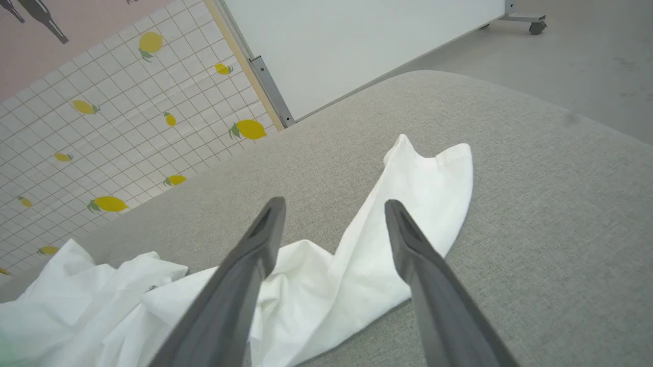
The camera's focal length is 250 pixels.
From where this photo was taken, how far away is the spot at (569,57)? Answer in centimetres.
87.4 cm
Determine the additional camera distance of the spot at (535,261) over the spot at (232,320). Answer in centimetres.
10.6 cm
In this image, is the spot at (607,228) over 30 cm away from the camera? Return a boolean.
False
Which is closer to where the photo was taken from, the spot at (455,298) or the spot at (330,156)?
The spot at (455,298)
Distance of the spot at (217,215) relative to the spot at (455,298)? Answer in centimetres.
29.8 cm
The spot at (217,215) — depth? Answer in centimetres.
30.9 cm
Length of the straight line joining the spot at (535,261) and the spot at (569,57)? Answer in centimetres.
114.5 cm
